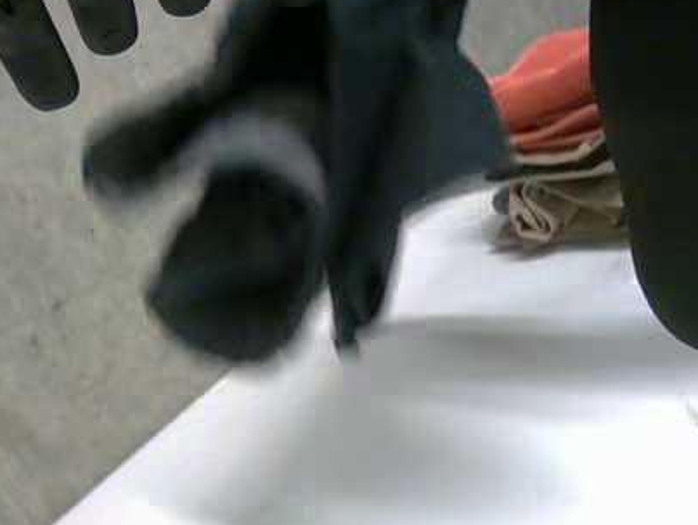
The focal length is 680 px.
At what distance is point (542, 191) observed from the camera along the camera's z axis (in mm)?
613

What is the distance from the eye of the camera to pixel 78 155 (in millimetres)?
664

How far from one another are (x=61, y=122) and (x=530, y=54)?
470mm

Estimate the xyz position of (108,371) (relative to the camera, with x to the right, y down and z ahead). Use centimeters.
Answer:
(-24.1, 10.9, 66.9)

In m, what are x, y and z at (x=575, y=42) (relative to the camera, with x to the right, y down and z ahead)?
(0.209, -0.203, 0.635)

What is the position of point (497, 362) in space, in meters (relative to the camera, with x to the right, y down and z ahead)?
(0.111, 0.075, 0.514)

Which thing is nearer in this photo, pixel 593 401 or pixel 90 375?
pixel 593 401

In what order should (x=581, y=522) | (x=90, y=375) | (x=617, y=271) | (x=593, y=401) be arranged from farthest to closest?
(x=90, y=375), (x=617, y=271), (x=593, y=401), (x=581, y=522)

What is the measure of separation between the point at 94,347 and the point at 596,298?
46.4 centimetres

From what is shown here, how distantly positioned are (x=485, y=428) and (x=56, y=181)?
0.464 metres

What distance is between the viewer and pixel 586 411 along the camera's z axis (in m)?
0.423

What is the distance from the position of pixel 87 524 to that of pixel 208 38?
529 millimetres

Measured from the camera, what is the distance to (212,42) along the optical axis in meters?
0.778

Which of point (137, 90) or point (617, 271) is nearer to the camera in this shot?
point (617, 271)

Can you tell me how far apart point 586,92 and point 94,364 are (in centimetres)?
51.7

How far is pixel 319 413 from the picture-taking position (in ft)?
1.869

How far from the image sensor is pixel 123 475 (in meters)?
0.644

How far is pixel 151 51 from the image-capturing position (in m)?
0.727

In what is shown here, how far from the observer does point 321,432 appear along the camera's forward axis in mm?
541

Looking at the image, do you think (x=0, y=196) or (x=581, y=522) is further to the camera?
(x=0, y=196)

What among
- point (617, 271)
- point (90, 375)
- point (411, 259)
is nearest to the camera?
point (617, 271)

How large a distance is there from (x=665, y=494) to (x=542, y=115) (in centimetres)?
35.7

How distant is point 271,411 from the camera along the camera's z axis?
61.5 cm
